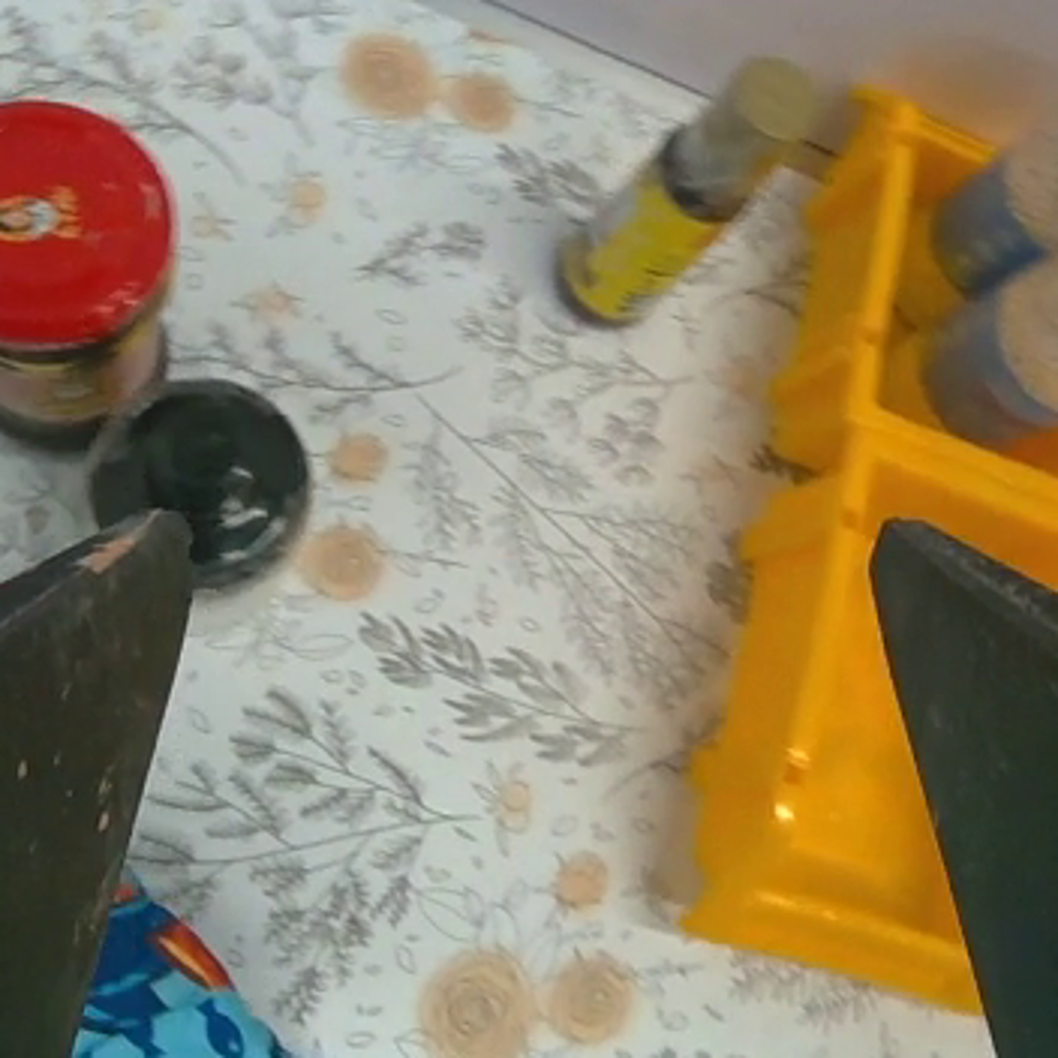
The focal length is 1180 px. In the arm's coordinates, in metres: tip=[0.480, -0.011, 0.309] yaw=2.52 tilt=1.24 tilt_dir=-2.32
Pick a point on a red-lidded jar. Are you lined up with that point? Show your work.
Red-lidded jar: pixel (40, 256)
Spot straight below the gripper: (261, 712)
Error right in the picture ≈ -0.078 m
Error up in the picture ≈ 0.097 m
Picture right, in the arm's axes = (cos(yaw), sin(yaw)) = (cos(2.52), sin(2.52)) = (-0.813, 0.582)
Picture up, in the arm's axes = (-sin(yaw), cos(yaw)) = (-0.582, -0.813)
Move = error right × picture right + error up × picture up = -0.078 × (-0.813, 0.582) + 0.097 × (-0.582, -0.813) = (0.007, -0.124) m
Goal = tip + move = (0.480, -0.011) + (0.007, -0.124) = (0.487, -0.135) m
Length of the move = √(0.007² + (-0.124)²) = 0.124 m
Lined up (within 0.02 m)? 0.124 ≥ 0.02, so no
